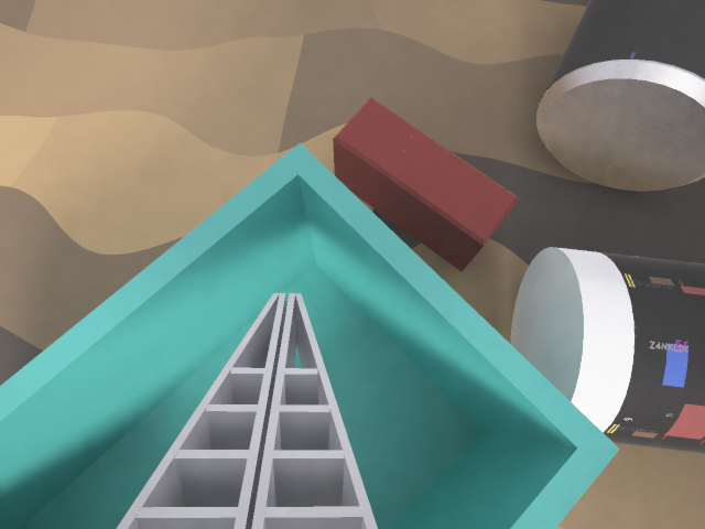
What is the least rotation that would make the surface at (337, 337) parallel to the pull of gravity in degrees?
90 degrees
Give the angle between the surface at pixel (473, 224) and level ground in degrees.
1 degree
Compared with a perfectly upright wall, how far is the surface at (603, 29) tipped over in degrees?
37 degrees
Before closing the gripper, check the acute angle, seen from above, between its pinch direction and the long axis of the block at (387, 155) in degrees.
38 degrees
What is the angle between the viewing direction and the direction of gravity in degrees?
17 degrees
